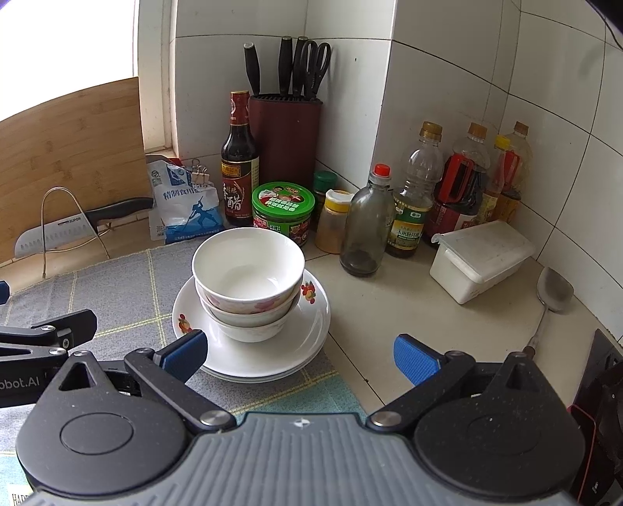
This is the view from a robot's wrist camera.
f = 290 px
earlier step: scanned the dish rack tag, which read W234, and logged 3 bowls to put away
Pixel (115, 245) nearer to the lens than pixel (102, 87)? Yes or no? -> no
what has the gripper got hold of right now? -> nothing, it's empty
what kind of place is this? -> it's a kitchen counter in a corner with white tiled walls.
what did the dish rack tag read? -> W234
Looking at this photo, what's the depth of pixel (341, 20) (cm)? Tell me briefly. -> Roughly 35.0 centimeters.
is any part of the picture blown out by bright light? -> yes, the window at the top left is washed out to plain white.
Please report the distance between the lens and the white lidded box at (481, 259). Give it in cm. Answer in a sentence. -> Its depth is about 38.5 centimeters.
